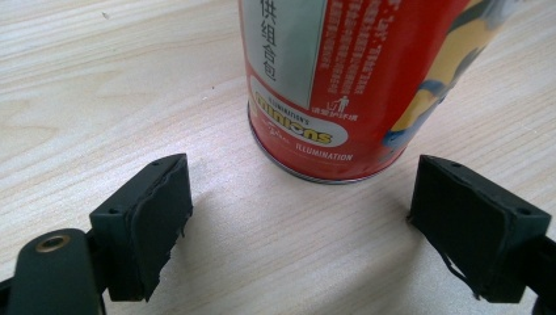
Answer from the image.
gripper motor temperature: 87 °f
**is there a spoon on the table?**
no, there's no spoon

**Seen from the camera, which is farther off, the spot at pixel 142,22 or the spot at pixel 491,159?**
the spot at pixel 142,22

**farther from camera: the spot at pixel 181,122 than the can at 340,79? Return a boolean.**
true

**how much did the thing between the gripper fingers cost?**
i can't tell its price from the photo.

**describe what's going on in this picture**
a red can with minions branding and some chinese text stands on a light wood-grain surface. two black gripper fingers are open on either side of the view, and the top of the can is cut off by the edge of the photo.

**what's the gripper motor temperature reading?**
87 °f

